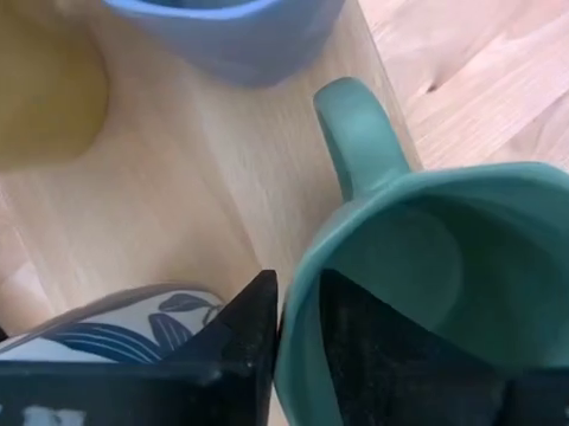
Operator: Along the approach direction, how far must the gripper still advance to reach the green mug seen at column 447, row 284, in cm?
Robot: 5 centimeters
Operator: how much do we translate the arm in the plane normal to the approach direction to target the green mug seen at column 447, row 284
Report lengths in cm.
Robot: 7 centimeters right; 3 centimeters down
